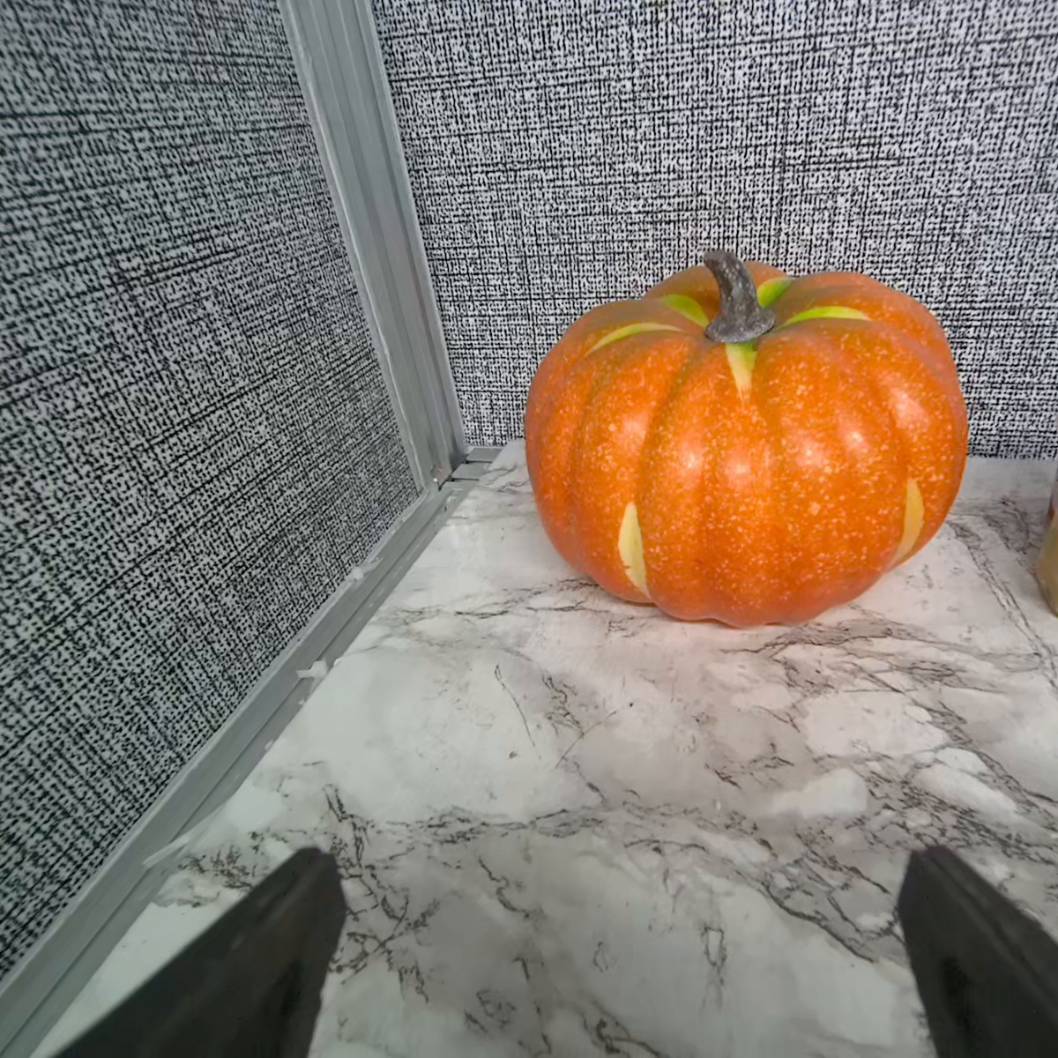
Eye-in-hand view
**width of the pumpkin? Use a full sentence.**
The physical width of the pumpkin comes out to 19.1 cm.

**Tell me how far into the scene the pumpkin sits, measured from the camera. Use a full sentence.**
The depth of the pumpkin is 23.4 cm.

